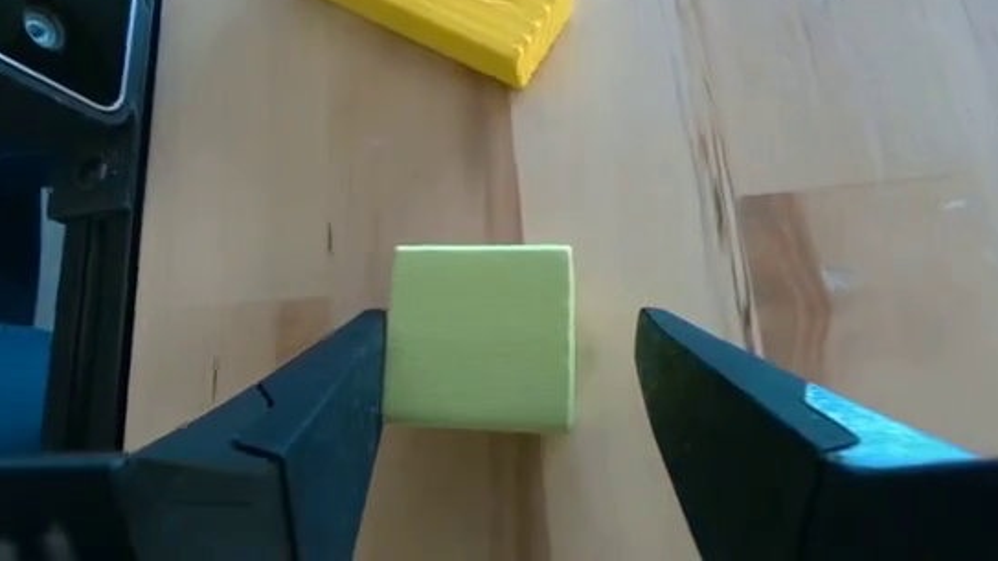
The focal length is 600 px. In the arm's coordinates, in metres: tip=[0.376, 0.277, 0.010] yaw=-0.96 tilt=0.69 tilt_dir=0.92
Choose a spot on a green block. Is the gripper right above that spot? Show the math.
Green block: pixel (480, 337)
Spot straight below the gripper: (521, 334)
Gap right in the picture ≈ -0.005 m
Gap up in the picture ≈ -0.003 m
Picture right, in the arm's axes = (cos(yaw), sin(yaw)) = (cos(-0.96), sin(-0.96)) = (0.574, -0.819)
Picture up, in the arm's axes = (-sin(yaw), cos(yaw)) = (0.819, 0.574)
Move = gap right · picture right + gap up · picture up = -0.005 · (0.574, -0.819) + (-0.003) · (0.819, 0.574) = (-0.005, 0.002) m
New position = tip + move = (0.376, 0.277) + (-0.005, 0.002) = (0.371, 0.279) m
Distance to move = √((-0.005)² + 0.002²) = 0.005 m
Lined up (within 0.02 m)? 0.005 < 0.02, so yes
